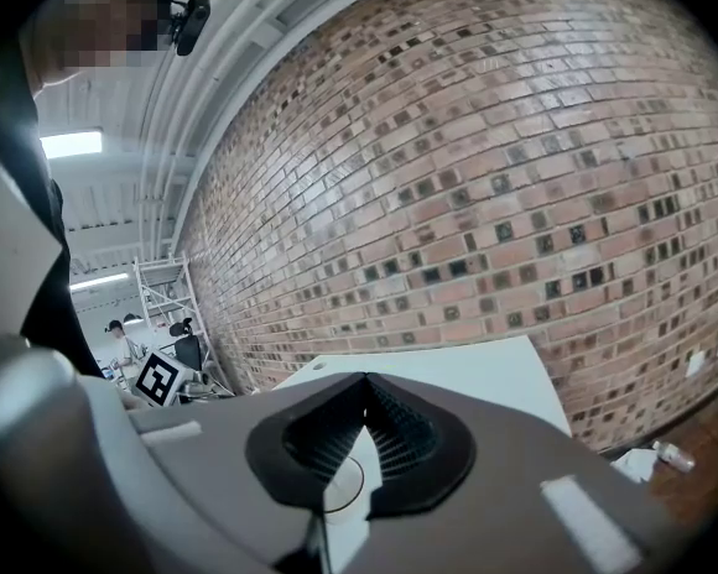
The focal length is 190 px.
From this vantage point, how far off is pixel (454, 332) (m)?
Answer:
~0.51 m
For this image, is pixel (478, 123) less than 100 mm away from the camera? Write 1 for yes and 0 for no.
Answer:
0
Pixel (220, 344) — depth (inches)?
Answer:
~66 in
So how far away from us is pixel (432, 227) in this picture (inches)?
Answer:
~19 in
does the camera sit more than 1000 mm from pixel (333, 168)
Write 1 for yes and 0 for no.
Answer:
0
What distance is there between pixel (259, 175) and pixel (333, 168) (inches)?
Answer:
~20 in
